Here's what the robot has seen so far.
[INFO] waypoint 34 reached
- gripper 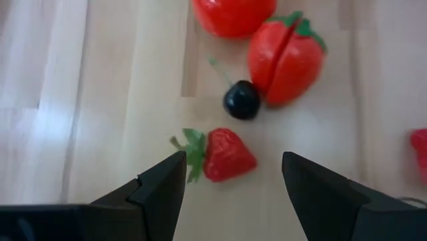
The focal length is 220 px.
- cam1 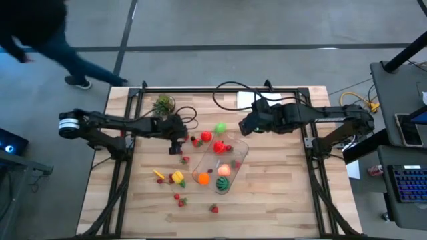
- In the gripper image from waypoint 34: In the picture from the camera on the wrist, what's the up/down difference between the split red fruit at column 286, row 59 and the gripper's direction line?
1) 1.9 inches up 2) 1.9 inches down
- 1
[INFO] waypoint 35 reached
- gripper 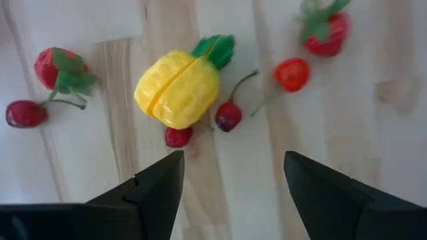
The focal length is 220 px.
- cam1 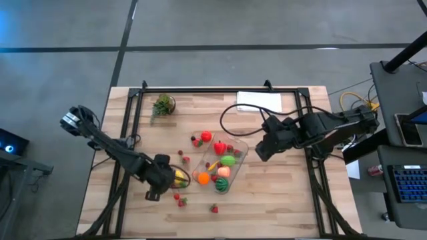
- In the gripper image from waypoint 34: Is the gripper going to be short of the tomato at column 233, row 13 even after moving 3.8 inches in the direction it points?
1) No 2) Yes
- 1
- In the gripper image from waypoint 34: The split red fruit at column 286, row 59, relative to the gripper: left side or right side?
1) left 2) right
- 2
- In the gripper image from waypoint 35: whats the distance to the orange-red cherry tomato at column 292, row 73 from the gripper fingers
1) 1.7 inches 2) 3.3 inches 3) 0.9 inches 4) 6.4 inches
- 2
